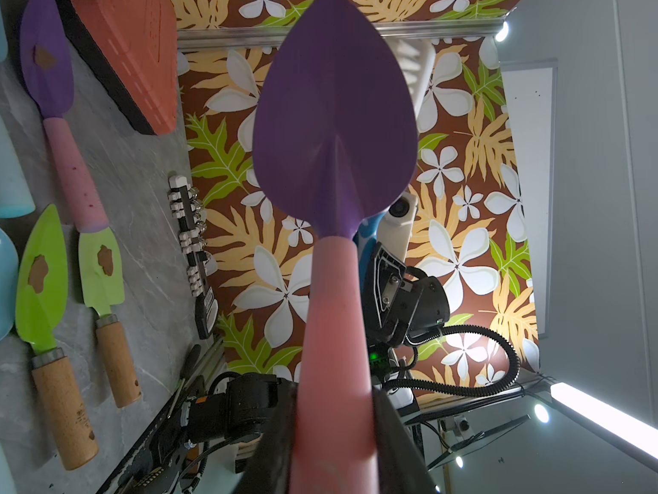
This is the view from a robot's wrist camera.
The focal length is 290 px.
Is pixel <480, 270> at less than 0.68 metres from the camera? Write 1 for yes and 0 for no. 0
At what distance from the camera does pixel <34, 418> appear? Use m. 0.227 metres.
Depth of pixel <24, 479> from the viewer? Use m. 0.213 metres.
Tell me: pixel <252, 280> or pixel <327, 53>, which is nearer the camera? Pixel <327, 53>.
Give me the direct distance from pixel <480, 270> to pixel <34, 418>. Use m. 0.941 metres.
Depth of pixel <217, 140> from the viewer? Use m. 0.778 metres.
